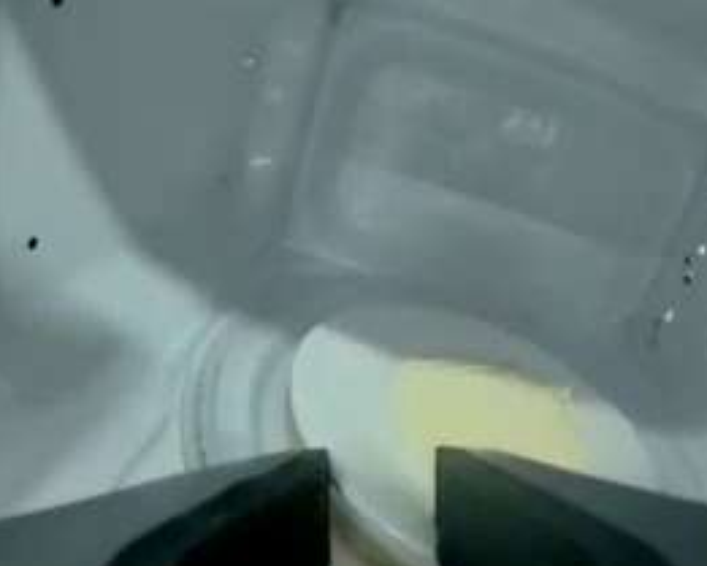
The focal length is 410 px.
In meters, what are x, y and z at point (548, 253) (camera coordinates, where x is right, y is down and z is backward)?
(0.133, -0.019, -0.261)

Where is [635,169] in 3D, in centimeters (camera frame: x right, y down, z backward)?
(18.6, -7.3, -22.8)

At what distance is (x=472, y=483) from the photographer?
9.0 centimetres

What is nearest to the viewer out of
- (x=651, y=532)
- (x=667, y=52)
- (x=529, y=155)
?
(x=651, y=532)

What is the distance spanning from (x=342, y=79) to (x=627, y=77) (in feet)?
0.560

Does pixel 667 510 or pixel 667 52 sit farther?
pixel 667 52

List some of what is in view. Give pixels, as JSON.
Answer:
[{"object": "plate", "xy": [367, 518]}, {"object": "glass turntable", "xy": [215, 394]}]

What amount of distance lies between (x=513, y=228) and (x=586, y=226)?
0.052 metres

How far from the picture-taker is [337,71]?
0.764 ft

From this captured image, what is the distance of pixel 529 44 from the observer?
193 millimetres

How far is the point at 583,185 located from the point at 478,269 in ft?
0.299

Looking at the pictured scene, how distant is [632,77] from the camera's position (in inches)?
7.27

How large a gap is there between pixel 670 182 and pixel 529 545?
26.8 centimetres

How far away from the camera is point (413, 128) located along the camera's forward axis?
0.795ft

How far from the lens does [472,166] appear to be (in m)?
0.246

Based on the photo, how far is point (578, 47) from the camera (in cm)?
17.9

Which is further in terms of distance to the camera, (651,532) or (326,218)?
(326,218)

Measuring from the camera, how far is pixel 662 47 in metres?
0.149
